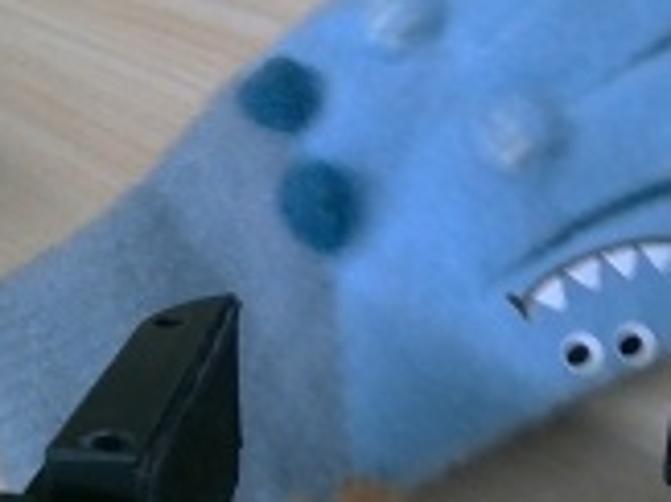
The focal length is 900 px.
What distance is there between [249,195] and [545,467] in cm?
6.2

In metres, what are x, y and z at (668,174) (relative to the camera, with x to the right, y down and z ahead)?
(0.049, -0.011, 0.131)

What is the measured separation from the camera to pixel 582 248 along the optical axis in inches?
5.14

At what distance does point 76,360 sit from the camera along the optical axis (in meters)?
0.14

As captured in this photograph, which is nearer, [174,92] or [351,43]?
[351,43]

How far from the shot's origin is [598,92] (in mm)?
141

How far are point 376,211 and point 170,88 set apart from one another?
67 millimetres

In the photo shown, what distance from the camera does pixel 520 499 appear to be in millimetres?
130

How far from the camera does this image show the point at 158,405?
0.08m

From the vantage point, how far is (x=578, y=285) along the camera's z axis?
5.08 inches

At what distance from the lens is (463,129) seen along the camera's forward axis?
141mm

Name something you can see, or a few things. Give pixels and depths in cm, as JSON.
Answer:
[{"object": "top glove", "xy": [508, 191], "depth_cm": 13.8}]

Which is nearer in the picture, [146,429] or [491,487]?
[146,429]

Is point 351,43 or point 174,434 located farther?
point 351,43

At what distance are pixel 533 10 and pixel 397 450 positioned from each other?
0.07m

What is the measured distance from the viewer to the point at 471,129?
140 mm

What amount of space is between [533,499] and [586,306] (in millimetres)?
30

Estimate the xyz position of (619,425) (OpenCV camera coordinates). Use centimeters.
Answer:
(4.2, 2.6, 12.9)
